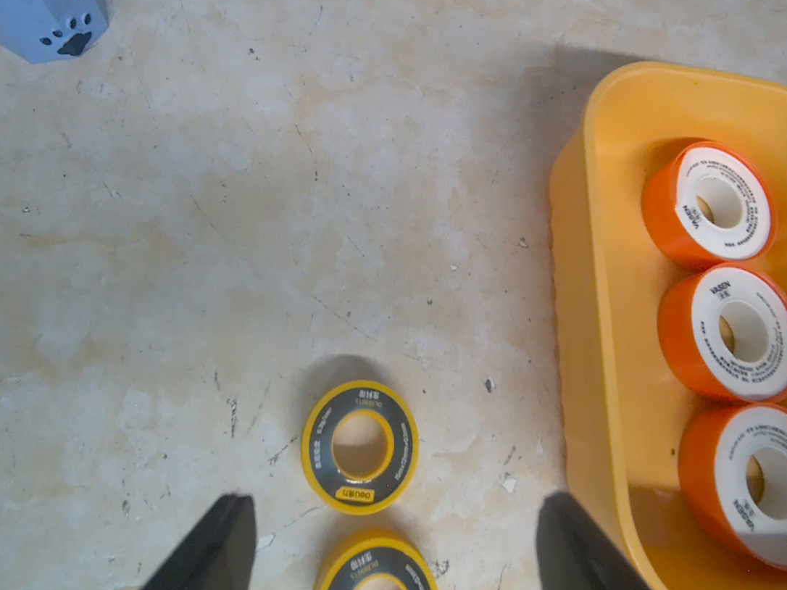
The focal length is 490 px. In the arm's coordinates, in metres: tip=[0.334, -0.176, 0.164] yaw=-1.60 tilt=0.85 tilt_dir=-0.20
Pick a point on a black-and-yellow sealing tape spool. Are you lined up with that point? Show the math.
Black-and-yellow sealing tape spool: pixel (376, 554)
Spot straight below the gripper: (350, 473)
Error right in the image ≈ 0.013 m
Error up in the image ≈ -0.031 m
Image right, in the arm's axes = (cos(yaw), sin(yaw)) = (cos(-1.60), sin(-1.60)) = (-0.029, -1.000)
Image up, in the arm's axes = (-sin(yaw), cos(yaw)) = (1.000, -0.029)
Move = error right * image right + error up * image up = 0.013 * (-0.029, -1.000) + (-0.031) * (1.000, -0.029) = (-0.031, -0.012) m
Target = tip + move = (0.334, -0.176) + (-0.031, -0.012) = (0.303, -0.188) m
Length of the move = sqrt((-0.031)^2 + (-0.012)^2) = 0.033 m
Lined up (within 0.02 m)? 0.033 >= 0.02, so no
